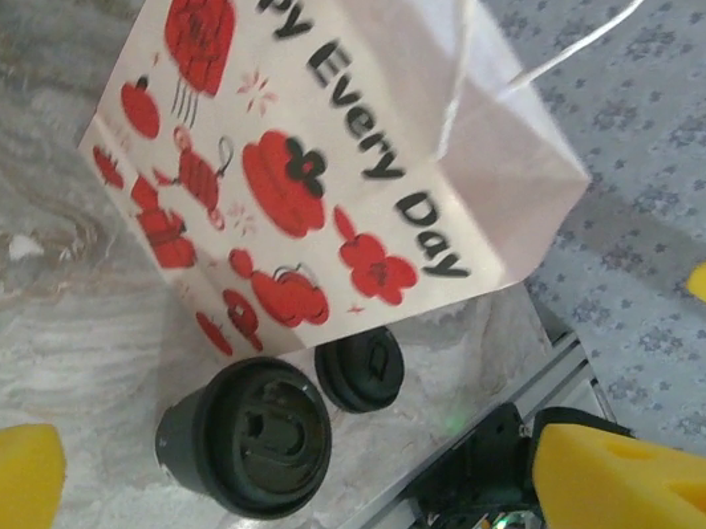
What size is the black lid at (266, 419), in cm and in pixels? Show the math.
Actual size ≈ 8.4 cm
Edge pixels: (266, 359), (266, 517)
Apparent size = 517 − 359 = 158 px
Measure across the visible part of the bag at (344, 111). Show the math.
Actual size ≈ 29.4 cm
Edge pixels: (103, 186), (517, 59)
Apparent size = √((517 − 103)² + (186 − 59)²) = 433 px
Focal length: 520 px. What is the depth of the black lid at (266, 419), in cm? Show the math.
Depth = focal length × actual size / apparent size = 520 × 8.4 / 158 = 27.6 cm
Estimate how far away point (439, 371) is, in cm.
55.7
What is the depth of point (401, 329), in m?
0.544
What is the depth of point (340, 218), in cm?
24.7
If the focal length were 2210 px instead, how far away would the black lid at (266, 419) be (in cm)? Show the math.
Depth = focal length × actual size / apparent size = 2210 × 8.4 / 158 = 117.5 cm
